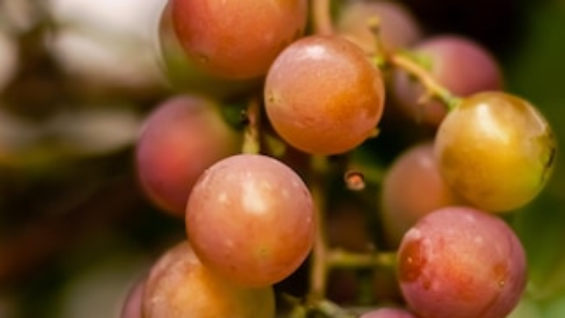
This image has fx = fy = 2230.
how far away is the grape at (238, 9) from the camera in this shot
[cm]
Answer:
~29.2 cm
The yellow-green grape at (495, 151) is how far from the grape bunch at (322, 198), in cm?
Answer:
~2.6 cm
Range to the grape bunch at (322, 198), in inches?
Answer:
~12.1 in
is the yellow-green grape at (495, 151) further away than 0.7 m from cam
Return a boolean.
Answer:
false
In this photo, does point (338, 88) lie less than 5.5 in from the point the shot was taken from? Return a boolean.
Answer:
false
